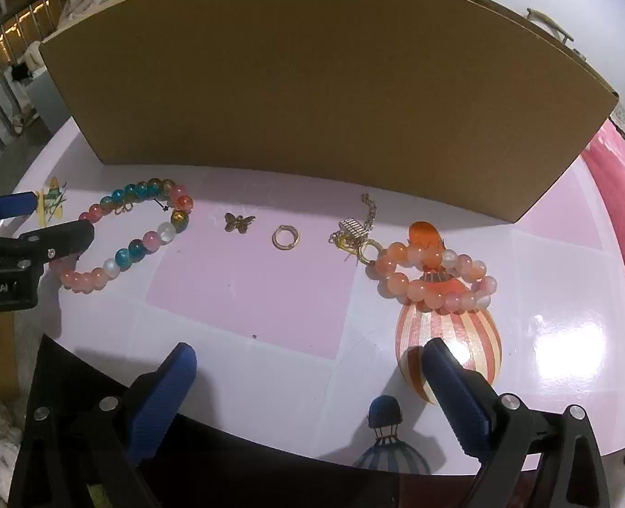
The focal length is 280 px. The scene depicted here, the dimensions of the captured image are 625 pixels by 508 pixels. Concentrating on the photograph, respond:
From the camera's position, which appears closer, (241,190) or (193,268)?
(193,268)

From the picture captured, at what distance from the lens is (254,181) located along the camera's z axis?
0.480 feet

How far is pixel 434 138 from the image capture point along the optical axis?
0.10 meters

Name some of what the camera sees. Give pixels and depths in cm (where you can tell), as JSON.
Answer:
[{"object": "gold ring", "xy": [284, 238]}, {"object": "blue balloon", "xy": [390, 440], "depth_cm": 9.1}, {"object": "peach bead bracelet", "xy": [433, 276]}, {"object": "tall cardboard box", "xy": [320, 94], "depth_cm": 9.4}, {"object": "striped balloon", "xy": [447, 336], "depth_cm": 11.1}, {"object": "gold butterfly charm", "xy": [238, 223], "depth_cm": 13.4}]

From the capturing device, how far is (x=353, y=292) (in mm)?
119

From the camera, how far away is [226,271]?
4.80 inches

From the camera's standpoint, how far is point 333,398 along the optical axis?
3.91 inches

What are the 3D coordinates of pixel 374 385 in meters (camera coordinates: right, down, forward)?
(0.025, 0.052, 0.102)

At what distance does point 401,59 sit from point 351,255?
8.6 cm

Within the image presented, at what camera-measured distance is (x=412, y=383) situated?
0.334 ft

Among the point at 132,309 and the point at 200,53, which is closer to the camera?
the point at 200,53

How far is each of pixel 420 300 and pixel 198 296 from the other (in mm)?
98

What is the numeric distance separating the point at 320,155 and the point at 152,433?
12.9 cm

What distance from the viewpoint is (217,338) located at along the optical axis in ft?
0.35

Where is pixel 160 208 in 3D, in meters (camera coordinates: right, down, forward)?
(-0.084, -0.026, 0.137)

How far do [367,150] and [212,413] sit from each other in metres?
0.13

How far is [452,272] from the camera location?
124mm

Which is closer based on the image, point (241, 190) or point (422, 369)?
point (422, 369)
